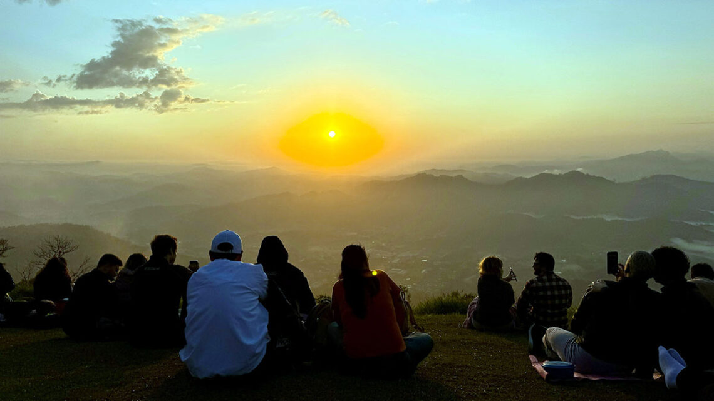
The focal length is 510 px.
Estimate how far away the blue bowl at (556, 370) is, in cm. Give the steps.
Edges: (542, 368), (574, 368)
Physical size ≈ 35.0 cm
Apparent size = 574 - 542 = 32 px
Depth = focal length × physical size / apparent size = 510 × 35.0 / 32 = 557.8 cm
